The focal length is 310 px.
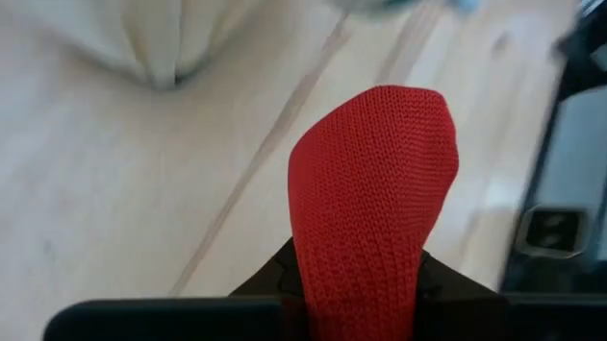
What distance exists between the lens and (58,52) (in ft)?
0.559

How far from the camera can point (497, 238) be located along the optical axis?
10.95 inches

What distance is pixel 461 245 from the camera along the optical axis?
0.261 m

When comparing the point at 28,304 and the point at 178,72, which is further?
the point at 178,72

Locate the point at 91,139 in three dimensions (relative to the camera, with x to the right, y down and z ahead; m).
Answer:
(-0.116, -0.017, 0.171)

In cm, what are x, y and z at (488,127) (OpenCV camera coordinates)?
(17.6, -4.1, 29.3)

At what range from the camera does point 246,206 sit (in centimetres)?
19.7

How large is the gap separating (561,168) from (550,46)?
0.142 m

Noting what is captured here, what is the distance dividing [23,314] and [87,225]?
0.157 ft

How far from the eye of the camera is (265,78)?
214 millimetres

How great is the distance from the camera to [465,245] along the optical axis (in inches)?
10.32

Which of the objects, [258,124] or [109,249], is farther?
[258,124]

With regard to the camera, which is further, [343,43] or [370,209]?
[343,43]

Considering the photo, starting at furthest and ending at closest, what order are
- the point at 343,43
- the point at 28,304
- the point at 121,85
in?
the point at 343,43
the point at 121,85
the point at 28,304

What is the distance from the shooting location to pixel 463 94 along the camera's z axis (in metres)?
0.286

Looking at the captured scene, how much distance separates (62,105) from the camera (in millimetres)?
168

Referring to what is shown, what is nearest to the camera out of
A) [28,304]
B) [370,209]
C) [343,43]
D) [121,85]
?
[370,209]

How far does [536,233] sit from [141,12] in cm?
34.7

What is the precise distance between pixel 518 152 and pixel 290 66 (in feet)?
0.803

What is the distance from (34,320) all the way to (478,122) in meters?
0.346

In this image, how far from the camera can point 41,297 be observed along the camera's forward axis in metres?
0.154

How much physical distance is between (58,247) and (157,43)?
126 mm

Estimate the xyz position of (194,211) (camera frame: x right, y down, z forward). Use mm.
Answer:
(-64, 25, 186)
